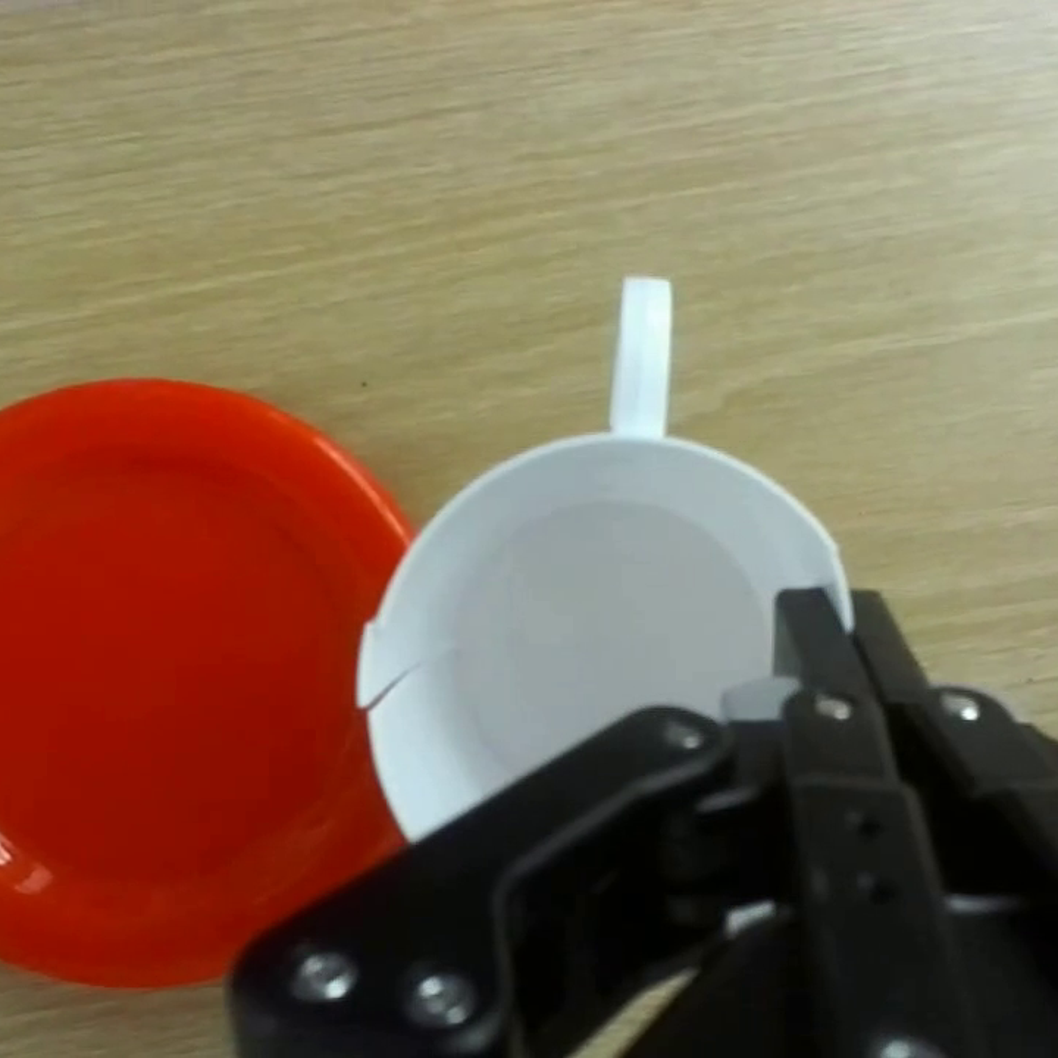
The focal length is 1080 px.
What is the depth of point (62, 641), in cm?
24.7
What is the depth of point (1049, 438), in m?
0.27
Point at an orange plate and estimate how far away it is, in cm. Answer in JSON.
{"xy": [125, 563], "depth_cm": 24.8}
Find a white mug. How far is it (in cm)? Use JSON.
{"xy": [576, 607], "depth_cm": 18.4}
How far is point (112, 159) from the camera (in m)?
0.26
